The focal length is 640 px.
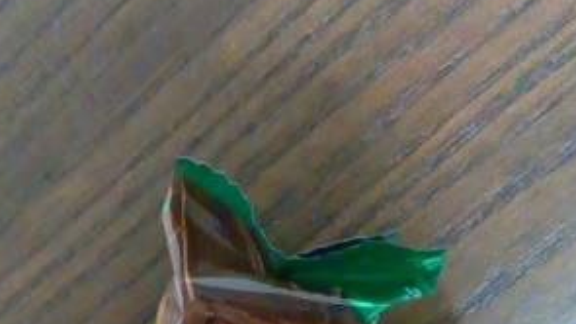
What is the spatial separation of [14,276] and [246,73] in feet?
0.165

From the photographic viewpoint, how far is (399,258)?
0.082 meters

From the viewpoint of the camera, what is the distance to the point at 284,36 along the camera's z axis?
3.85 inches

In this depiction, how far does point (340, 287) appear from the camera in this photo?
0.265 feet

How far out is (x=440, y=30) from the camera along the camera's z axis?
96 millimetres

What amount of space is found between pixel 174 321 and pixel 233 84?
3.7cm

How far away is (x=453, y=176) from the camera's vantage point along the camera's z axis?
96 millimetres

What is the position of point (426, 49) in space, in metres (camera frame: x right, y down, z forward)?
(0.020, -0.016, 0.096)

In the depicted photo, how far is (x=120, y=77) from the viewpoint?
0.099 metres

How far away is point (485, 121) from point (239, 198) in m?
0.038

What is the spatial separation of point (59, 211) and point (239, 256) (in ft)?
0.115

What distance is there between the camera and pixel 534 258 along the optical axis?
0.096 m

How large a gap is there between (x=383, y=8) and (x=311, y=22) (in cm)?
1.1

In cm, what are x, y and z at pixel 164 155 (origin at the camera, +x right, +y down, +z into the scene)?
(-1.9, -0.1, 9.9)

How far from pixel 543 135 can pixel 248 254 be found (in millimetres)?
47

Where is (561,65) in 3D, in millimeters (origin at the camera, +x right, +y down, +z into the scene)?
(39, -14, 95)

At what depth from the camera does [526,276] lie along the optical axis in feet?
0.314

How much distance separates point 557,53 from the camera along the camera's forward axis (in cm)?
9.5
